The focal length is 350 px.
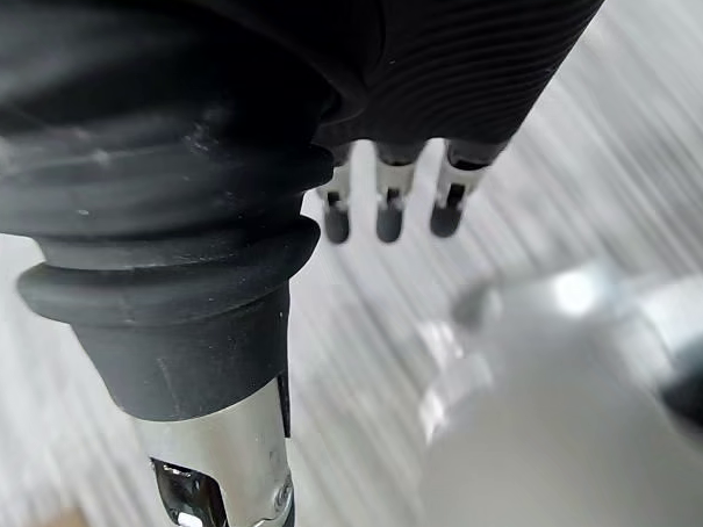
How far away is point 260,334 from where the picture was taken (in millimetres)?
67

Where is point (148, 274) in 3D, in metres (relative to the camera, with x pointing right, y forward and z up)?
(-0.033, 0.057, -0.002)

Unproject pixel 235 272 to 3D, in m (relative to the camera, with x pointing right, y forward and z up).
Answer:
(-0.020, 0.061, -0.002)

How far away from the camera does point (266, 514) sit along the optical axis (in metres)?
0.088

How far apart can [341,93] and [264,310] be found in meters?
0.044

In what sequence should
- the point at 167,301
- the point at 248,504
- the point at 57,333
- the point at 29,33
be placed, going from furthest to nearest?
the point at 57,333
the point at 248,504
the point at 167,301
the point at 29,33

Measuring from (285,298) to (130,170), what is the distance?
3.5 cm

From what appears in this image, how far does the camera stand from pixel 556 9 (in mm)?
54

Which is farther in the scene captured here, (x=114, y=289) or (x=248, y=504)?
(x=248, y=504)

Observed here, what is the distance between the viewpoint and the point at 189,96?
0.151 feet

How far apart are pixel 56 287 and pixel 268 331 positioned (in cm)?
3.5

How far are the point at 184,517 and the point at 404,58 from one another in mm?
113

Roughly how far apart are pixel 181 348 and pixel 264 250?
2.2cm

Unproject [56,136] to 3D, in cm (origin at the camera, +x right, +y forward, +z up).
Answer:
(-3.7, 4.4, 1.6)

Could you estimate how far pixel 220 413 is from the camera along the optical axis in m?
0.065

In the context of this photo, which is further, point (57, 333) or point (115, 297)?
point (57, 333)

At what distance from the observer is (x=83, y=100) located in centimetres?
4.2

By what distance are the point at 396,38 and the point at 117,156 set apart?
1.82 inches

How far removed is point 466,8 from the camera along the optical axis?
2.07 inches

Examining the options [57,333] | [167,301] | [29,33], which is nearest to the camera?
[29,33]

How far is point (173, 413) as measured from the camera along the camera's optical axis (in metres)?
0.063

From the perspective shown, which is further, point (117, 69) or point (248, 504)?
point (248, 504)

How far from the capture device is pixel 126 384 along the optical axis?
6.2cm
